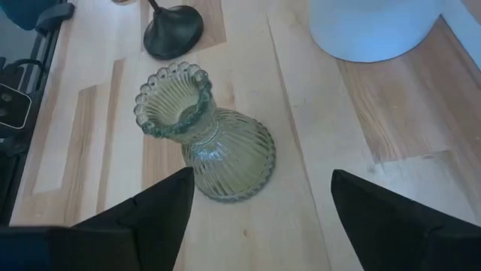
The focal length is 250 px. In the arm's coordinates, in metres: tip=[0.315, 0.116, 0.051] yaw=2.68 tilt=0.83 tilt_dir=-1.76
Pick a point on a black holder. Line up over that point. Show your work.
Black holder: at (173, 34)
Going straight down, the gripper lands at: (284, 203)
Offset right in the image ≈ -0.095 m
Offset up in the image ≈ 0.167 m
Image right, in the arm's axes = (cos(yaw), sin(yaw)) = (cos(2.68), sin(2.68)) = (-0.895, 0.445)
Image up, in the arm's axes = (-sin(yaw), cos(yaw)) = (-0.445, -0.895)
Move = offset right × image right + offset up × image up = -0.095 × (-0.895, 0.445) + 0.167 × (-0.445, -0.895) = (0.011, -0.192) m
Target = tip + move = (0.315, 0.116) + (0.011, -0.192) = (0.326, -0.076) m
Distance to move = √(0.011² + (-0.192)²) = 0.192 m
Lined up already (within 0.02 m)? 0.192 ≥ 0.02, so no
